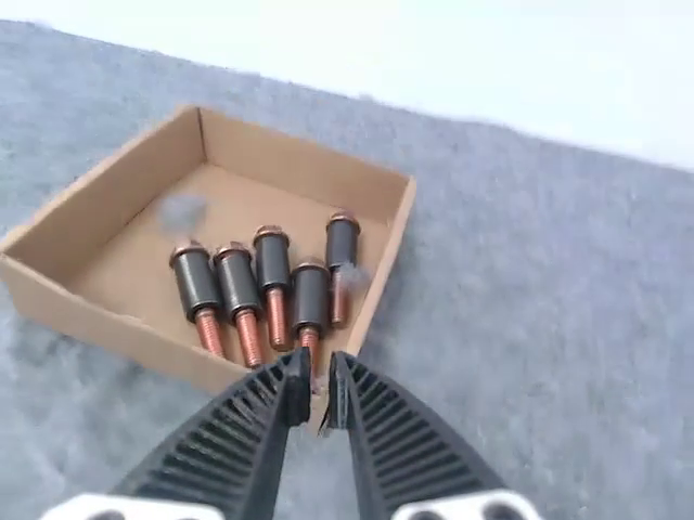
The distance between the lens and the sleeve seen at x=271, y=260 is 10 in.
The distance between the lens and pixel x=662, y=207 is 15 in.
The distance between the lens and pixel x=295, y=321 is 9 in.
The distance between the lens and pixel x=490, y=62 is 16 in.
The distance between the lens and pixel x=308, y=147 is 12 in.
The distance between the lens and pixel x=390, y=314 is 10 in.
